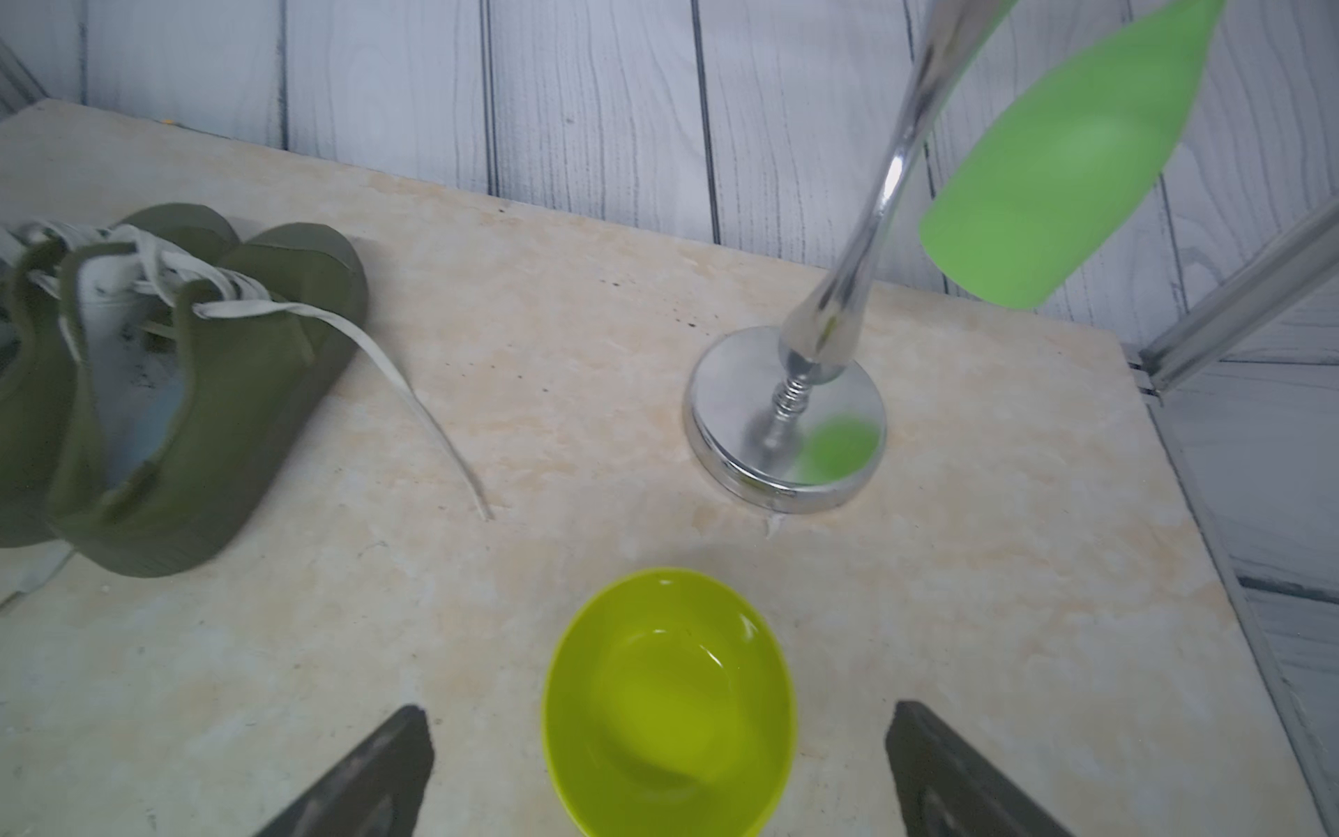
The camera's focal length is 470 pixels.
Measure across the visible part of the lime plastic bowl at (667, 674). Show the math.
True size ≈ 11.2 cm
Opposite edges: (542, 702), (795, 702)
Apparent size = 795 − 542 = 253 px
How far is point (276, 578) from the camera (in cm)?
26.2
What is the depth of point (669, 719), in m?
0.237
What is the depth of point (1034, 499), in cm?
33.5
